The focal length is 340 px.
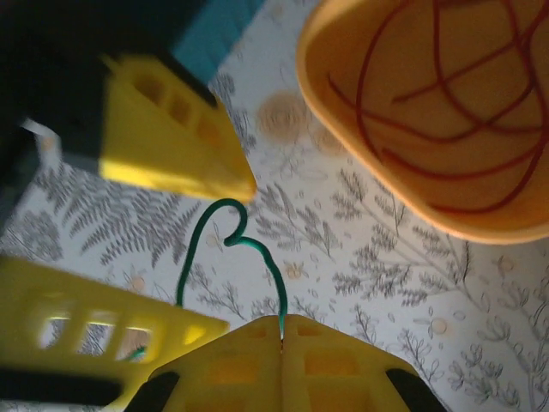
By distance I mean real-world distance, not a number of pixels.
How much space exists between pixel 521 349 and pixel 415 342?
2.29 inches

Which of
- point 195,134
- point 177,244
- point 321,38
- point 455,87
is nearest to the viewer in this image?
point 195,134

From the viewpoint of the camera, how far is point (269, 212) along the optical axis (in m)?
0.24

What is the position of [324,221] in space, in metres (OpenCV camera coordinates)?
(0.032, 0.010, 0.228)

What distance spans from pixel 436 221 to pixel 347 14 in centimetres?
13.1

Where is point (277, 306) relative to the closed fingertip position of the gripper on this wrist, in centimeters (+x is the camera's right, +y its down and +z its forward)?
(-0.1, 3.3, 13.4)

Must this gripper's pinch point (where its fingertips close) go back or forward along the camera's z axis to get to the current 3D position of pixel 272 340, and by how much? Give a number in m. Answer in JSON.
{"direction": "back", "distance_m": 0.018}

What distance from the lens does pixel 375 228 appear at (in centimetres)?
22.0

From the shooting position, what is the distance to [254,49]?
0.26 m

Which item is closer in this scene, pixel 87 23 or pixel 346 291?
pixel 87 23

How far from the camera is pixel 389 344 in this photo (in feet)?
0.68

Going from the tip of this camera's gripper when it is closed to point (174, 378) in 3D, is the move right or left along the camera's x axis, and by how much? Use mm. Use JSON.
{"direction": "left", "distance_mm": 20}

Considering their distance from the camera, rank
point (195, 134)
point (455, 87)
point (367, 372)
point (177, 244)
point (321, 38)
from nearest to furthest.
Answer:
point (367, 372) → point (195, 134) → point (321, 38) → point (455, 87) → point (177, 244)

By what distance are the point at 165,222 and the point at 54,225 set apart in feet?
0.34

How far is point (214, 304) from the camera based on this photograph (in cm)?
23.7

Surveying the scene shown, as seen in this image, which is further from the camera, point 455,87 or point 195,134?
point 455,87

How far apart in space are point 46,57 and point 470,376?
0.25 m

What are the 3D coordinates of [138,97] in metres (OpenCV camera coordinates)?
(-0.041, -0.032, 0.099)

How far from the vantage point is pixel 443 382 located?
0.20 meters

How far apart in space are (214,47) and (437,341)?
0.791 ft

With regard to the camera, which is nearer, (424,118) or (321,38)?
(321,38)

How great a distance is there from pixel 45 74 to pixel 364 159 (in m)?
0.13

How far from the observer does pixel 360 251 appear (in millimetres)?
220

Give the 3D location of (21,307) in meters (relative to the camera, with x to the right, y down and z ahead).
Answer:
(-0.050, 0.020, 0.065)

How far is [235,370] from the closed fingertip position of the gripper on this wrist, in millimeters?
23

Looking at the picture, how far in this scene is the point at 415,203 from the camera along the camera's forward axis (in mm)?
154

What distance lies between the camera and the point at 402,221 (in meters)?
0.22
